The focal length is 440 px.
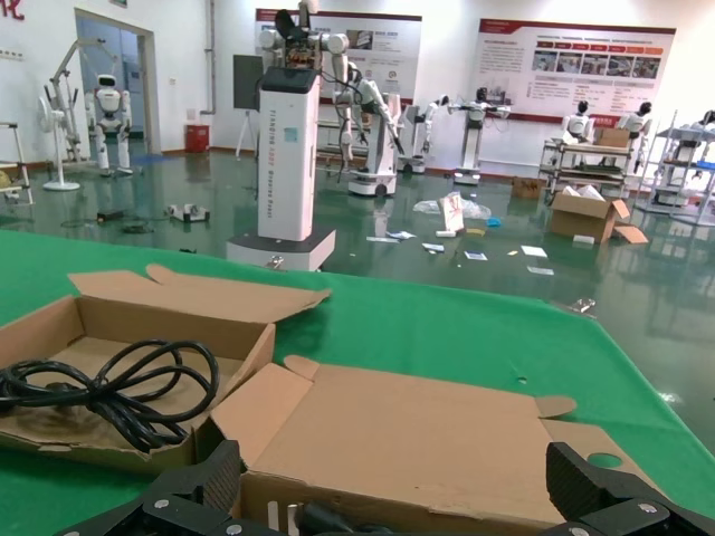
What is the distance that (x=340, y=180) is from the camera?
19.550 ft

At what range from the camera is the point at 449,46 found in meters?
6.417

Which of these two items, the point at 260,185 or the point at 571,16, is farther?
the point at 571,16

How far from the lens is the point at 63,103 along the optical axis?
16.052 ft

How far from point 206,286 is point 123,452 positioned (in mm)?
394

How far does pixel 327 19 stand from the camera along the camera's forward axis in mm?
6615

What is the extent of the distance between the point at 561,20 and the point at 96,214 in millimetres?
6365

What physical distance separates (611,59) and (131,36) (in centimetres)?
659.7

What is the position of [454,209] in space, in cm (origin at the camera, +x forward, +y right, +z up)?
(427.8, 91.9, 59.8)

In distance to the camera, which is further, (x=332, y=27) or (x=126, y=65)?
(x=332, y=27)

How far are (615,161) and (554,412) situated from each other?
21.073 ft

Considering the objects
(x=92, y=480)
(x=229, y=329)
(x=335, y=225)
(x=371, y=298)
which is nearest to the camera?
(x=92, y=480)

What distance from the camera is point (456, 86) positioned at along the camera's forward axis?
6.553m

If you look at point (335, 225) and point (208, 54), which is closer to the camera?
point (335, 225)

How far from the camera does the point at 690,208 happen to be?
5660 millimetres

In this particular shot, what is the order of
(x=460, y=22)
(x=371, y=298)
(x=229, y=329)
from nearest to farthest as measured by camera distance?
(x=229, y=329) → (x=371, y=298) → (x=460, y=22)

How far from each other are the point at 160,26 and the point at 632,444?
7.267 metres

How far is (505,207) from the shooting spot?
5.601 meters

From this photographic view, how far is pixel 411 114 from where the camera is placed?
6.770 metres

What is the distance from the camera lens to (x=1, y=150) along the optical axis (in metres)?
4.179

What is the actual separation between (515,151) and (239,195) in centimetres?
416.3

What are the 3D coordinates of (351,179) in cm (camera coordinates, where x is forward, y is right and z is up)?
(565.4, -11.0, 117.9)

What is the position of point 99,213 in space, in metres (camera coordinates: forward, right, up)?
(3.938, -2.358, 0.515)
